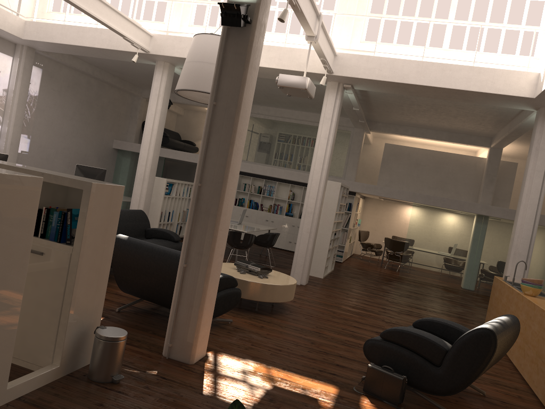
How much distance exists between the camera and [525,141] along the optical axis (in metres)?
15.8

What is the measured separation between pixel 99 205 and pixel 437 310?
936cm

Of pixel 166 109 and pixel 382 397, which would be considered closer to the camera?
pixel 382 397

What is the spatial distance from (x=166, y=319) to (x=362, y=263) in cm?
1234

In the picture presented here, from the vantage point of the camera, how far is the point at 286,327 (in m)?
7.71

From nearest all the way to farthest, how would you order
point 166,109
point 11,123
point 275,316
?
point 275,316 → point 166,109 → point 11,123

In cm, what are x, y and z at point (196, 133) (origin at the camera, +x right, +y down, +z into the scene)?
(-381, -357, 2368)

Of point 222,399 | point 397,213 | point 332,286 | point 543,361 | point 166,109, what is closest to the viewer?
point 222,399

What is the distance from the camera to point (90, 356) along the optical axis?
4.96 metres

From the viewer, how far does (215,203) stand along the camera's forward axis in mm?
5401

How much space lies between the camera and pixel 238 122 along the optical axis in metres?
5.39

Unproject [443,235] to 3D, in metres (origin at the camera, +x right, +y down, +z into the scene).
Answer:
(5.87, 1.05, 16.25)

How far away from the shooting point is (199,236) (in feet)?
17.9

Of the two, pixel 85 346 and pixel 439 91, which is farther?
pixel 439 91

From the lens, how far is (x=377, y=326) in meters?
8.91

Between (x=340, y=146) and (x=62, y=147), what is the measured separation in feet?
33.1

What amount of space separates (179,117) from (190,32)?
37.1 feet

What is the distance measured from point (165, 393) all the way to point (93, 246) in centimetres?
161

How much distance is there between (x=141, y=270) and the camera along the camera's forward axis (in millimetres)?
6457

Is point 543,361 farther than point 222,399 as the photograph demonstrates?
Yes

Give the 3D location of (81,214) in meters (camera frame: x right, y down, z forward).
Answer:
(-1.82, 0.10, 4.49)

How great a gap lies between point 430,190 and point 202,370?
45.7ft

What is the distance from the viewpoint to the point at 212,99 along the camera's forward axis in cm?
544
